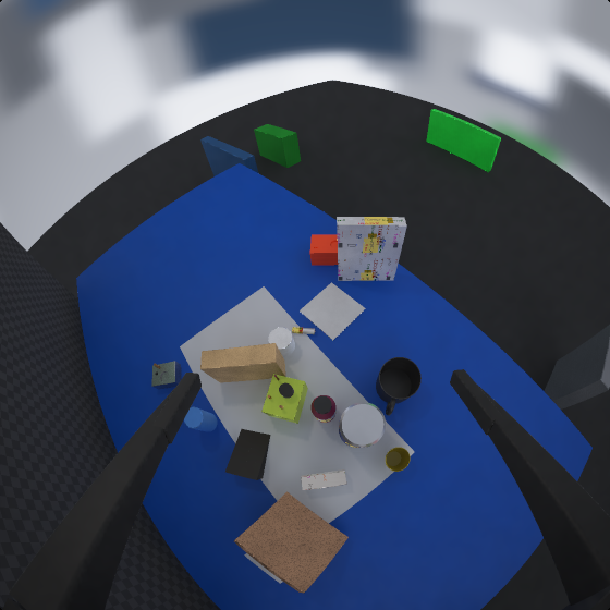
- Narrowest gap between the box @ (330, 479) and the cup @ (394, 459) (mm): 73
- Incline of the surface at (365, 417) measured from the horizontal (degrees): 0
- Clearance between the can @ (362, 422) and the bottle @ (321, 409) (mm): 15
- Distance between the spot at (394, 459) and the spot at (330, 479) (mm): 129
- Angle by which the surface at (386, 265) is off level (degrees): 90
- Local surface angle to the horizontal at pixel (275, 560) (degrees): 36
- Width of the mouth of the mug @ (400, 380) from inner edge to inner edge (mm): 77
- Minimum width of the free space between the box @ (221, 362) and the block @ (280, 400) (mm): 8
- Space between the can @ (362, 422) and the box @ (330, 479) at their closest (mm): 46
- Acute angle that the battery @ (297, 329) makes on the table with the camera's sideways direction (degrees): 7
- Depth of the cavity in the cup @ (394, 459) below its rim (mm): 37
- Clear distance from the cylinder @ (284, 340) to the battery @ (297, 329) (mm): 9
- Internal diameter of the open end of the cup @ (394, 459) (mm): 44
